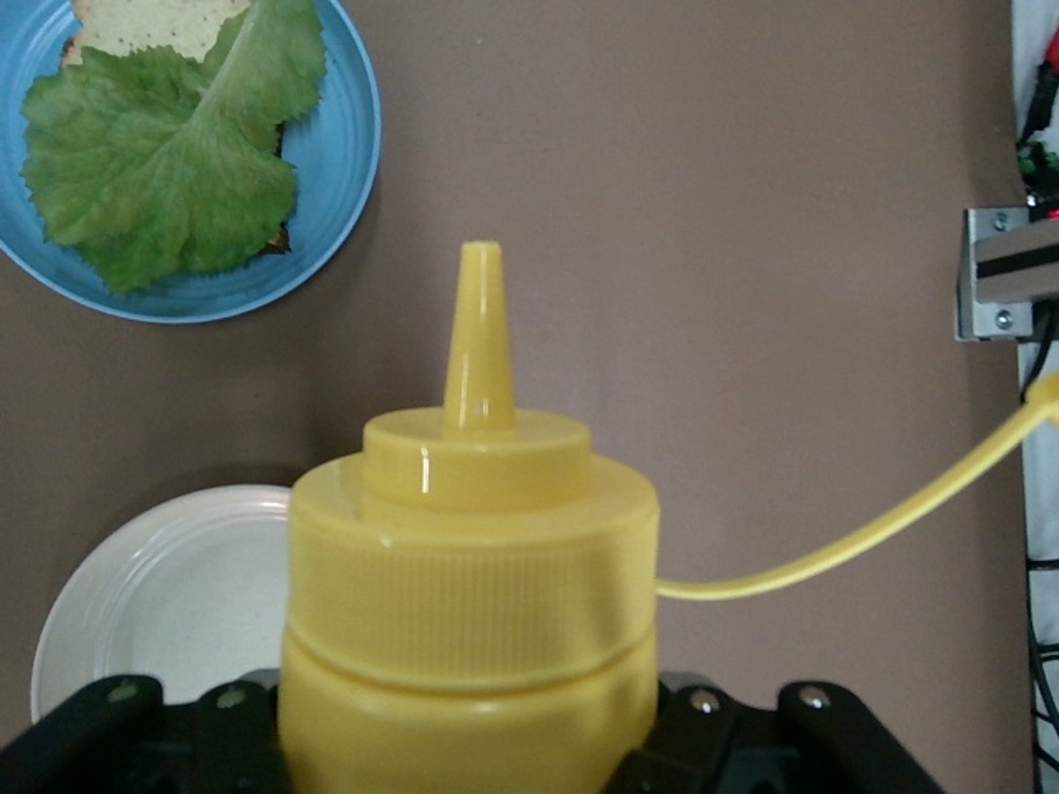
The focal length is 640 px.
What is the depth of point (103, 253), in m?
0.306
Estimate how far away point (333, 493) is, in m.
0.093
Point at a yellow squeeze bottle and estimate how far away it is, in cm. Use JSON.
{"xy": [469, 637], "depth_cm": 7.9}
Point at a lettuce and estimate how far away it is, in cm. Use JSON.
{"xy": [153, 172], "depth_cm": 29.8}
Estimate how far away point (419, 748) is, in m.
0.081
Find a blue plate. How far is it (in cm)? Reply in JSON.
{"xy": [333, 144], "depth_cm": 33.1}
